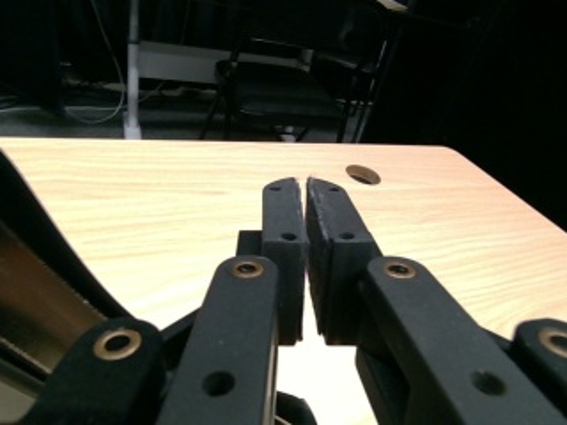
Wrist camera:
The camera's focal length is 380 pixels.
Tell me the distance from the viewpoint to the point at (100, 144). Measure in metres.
0.43 m
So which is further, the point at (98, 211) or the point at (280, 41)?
the point at (280, 41)
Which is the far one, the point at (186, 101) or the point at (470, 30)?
the point at (186, 101)
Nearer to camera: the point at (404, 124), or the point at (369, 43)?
the point at (369, 43)
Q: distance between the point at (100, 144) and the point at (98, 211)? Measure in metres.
0.12 m
